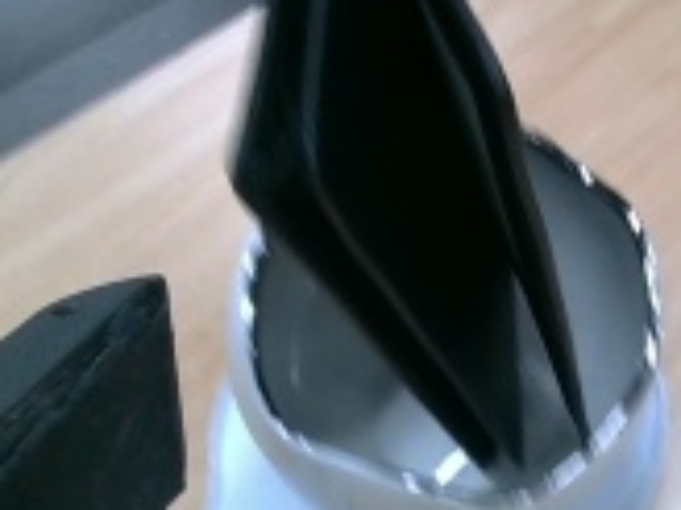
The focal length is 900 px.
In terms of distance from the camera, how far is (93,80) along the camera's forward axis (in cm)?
162.7

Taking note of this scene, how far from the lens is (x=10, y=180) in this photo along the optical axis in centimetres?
49.8

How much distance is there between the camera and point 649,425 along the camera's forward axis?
308 mm

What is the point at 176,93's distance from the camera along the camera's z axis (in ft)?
1.720

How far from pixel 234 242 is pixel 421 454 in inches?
6.14

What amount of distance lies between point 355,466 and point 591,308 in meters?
0.110

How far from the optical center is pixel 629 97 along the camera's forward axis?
0.448 metres

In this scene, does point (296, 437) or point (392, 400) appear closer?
point (296, 437)

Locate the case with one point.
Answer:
(379, 138)

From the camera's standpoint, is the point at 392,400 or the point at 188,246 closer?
the point at 392,400

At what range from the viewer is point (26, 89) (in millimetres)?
1648

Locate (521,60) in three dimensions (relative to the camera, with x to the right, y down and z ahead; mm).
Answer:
(100, -108, 487)

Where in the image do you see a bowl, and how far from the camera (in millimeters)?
(608,304), 290 millimeters

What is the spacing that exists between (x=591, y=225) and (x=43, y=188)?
1.001 ft

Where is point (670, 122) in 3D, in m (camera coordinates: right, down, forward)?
(0.164, -0.066, 0.429)

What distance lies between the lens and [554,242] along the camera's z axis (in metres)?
0.309

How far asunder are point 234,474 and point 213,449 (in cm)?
1.5

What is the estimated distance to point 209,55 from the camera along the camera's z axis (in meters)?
0.545

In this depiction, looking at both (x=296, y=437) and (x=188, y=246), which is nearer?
(x=296, y=437)
